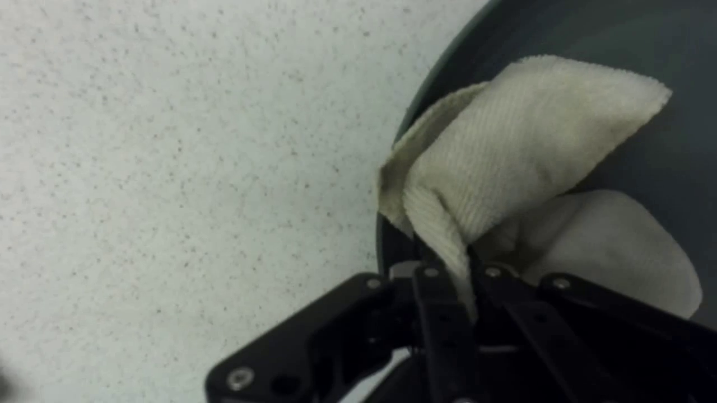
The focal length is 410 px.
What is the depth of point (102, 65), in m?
0.188
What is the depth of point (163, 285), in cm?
22.9
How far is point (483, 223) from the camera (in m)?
0.152
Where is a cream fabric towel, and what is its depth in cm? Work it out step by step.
Pixel: (511, 139)
Edge pixels: (451, 94), (560, 193)
Size in the image = sqrt((560 - 451)^2 + (193 - 94)^2) = 147 px
True size: about 5.8 cm
Depth = focal length * true size / size in the image = 410 * 5.8 / 147 = 16.2 cm
